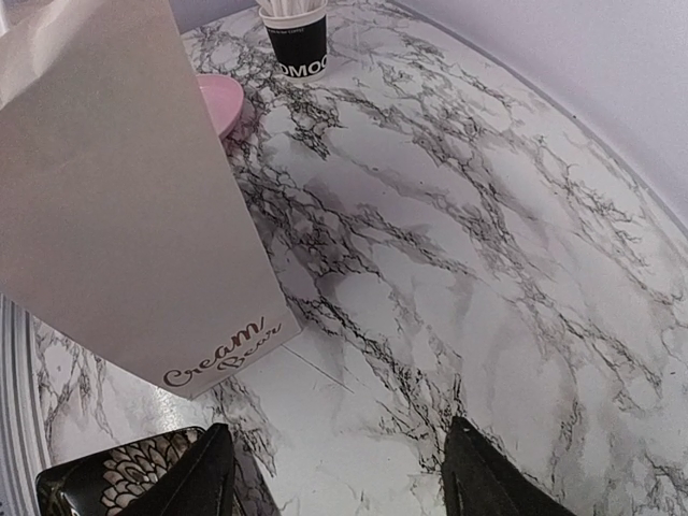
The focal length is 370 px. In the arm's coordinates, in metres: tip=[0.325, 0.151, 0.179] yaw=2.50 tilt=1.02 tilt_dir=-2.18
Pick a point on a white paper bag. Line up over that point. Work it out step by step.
White paper bag: pixel (132, 249)
Where the gripper would land: (354, 456)
Offset right in the image: about -0.083 m
Offset up in the image: about 0.070 m
Image right, in the arm's axes = (cos(yaw), sin(yaw)) = (cos(2.50), sin(2.50)) = (-0.801, 0.598)
Image up, in the arm's axes = (-sin(yaw), cos(yaw)) = (-0.598, -0.801)
Move = offset right * image right + offset up * image up = -0.083 * (-0.801, 0.598) + 0.070 * (-0.598, -0.801) = (0.025, -0.106) m
New position = tip + move = (0.325, 0.151) + (0.025, -0.106) = (0.350, 0.045) m
Length of the move = sqrt(0.025^2 + (-0.106)^2) = 0.109 m
Lined up already (within 0.02 m)? 0.109 >= 0.02, so no
